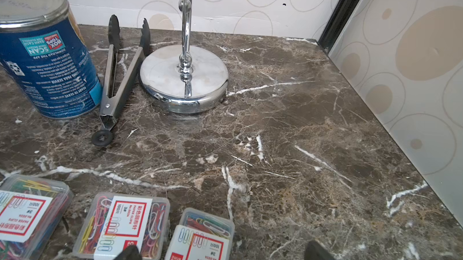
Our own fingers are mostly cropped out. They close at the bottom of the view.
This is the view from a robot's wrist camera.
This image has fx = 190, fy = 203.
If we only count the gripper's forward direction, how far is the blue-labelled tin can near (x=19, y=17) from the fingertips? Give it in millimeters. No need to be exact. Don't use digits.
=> One hundred thirty-eight millimetres
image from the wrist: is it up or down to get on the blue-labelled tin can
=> Up
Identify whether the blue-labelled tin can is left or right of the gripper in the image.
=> Left
